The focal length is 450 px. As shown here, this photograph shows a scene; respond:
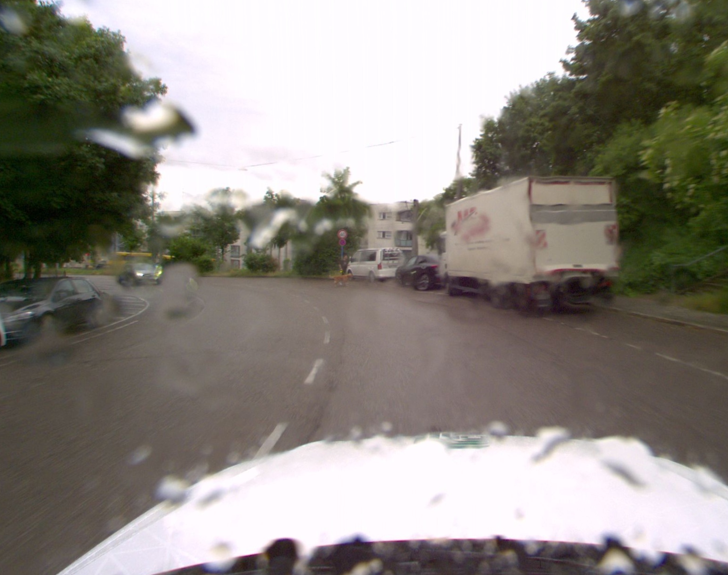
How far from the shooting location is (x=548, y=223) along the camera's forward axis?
33.8 ft

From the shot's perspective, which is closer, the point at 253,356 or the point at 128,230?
the point at 253,356

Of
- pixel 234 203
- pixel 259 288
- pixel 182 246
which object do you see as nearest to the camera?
pixel 259 288

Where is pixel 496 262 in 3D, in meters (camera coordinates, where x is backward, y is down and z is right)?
(-12.19, -0.67, 3.72)

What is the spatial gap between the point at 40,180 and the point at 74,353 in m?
8.99

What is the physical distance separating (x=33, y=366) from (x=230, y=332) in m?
3.63

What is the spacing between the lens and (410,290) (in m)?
20.6

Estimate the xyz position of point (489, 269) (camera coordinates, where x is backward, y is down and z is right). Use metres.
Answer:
(-12.65, -0.50, 3.68)

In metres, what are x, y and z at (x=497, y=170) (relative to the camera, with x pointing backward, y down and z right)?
(-37.45, -9.99, 11.65)

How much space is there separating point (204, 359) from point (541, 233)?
755cm

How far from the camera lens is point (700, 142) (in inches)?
360

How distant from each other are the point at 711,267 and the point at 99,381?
1540 cm

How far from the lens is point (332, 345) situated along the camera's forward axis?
8708 mm

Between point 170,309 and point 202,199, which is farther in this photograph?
point 202,199

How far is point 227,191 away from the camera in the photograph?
43.5 m

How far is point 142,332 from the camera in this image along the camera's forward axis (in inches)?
496

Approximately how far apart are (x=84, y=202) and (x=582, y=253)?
658 inches

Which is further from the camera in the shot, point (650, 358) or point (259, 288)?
point (259, 288)

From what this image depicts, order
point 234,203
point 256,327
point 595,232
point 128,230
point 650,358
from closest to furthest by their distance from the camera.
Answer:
point 650,358 → point 595,232 → point 256,327 → point 128,230 → point 234,203

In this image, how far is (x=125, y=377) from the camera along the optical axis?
7438 millimetres

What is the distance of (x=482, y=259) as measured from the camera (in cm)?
1311

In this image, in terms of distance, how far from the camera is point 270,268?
40.3 meters

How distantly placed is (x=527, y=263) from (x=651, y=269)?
233 inches
